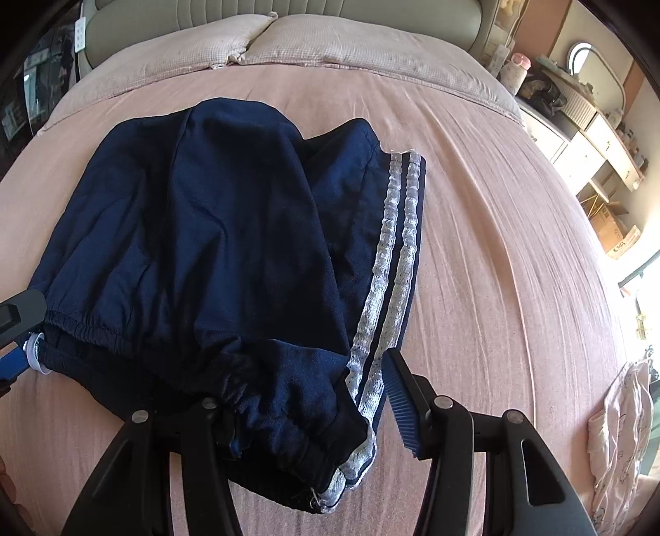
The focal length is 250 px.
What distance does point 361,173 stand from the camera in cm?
18.1

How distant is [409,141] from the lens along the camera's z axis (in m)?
0.239

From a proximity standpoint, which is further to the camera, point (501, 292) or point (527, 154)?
point (527, 154)

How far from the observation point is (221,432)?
0.227 feet

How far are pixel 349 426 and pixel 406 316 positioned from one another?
72 mm

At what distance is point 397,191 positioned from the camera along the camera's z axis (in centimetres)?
18.1

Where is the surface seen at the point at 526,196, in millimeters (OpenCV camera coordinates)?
(250, -117, 237)

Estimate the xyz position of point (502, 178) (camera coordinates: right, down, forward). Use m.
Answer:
(0.214, -0.136, 0.242)

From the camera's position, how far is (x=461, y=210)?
19.8 cm

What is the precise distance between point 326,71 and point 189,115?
1.108 ft

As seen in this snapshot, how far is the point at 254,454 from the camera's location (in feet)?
0.311

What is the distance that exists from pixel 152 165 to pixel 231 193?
0.317 ft

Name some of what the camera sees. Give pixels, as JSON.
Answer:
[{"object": "pale patterned garment", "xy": [619, 432]}]

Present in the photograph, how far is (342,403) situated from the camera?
107 millimetres

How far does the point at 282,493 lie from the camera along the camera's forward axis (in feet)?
0.296

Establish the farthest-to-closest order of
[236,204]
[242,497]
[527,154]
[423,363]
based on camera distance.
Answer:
1. [527,154]
2. [236,204]
3. [423,363]
4. [242,497]

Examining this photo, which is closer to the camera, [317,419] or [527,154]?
[317,419]

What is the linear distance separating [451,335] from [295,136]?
19.0cm
